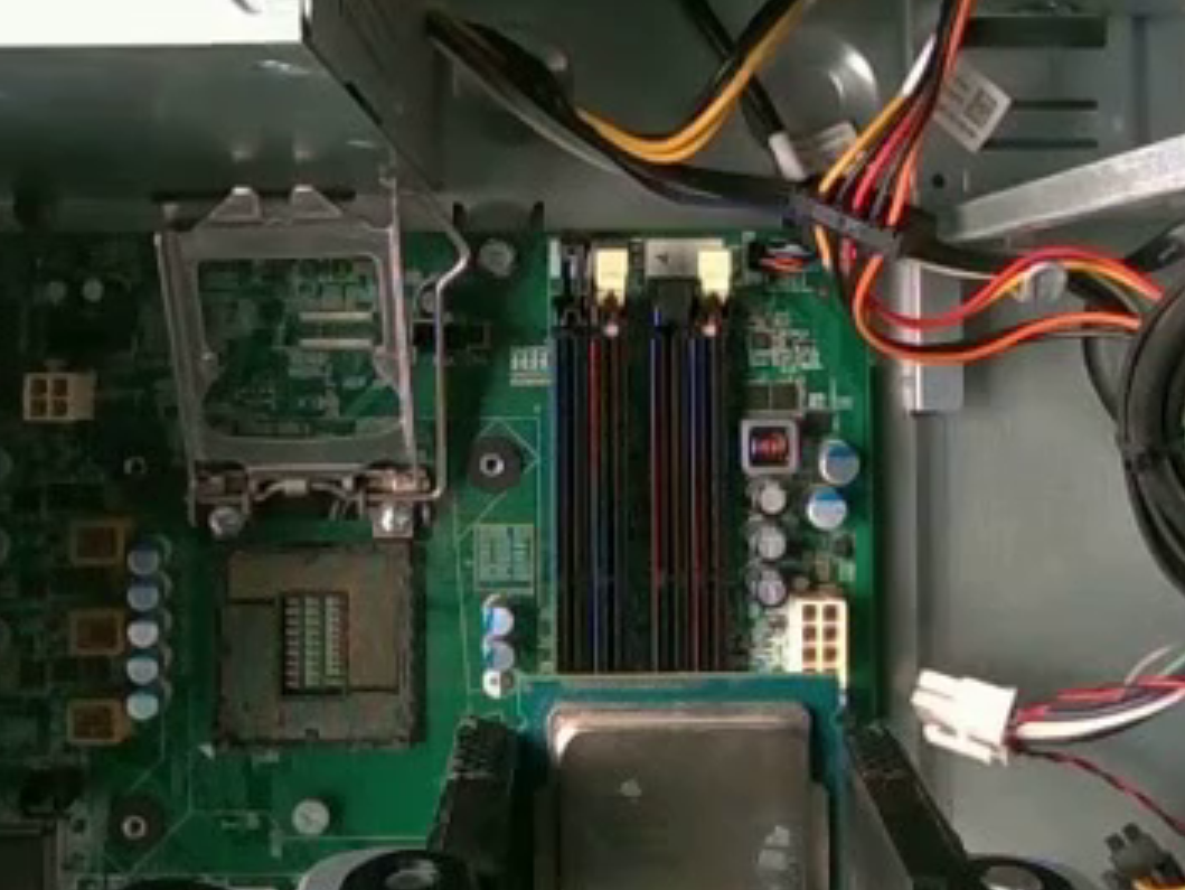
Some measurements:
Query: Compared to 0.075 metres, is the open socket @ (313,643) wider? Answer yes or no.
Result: no
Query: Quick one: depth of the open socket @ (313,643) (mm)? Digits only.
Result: 276
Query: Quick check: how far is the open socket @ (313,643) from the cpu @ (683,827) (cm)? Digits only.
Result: 14.5
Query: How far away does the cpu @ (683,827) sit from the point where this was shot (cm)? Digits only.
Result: 14.8
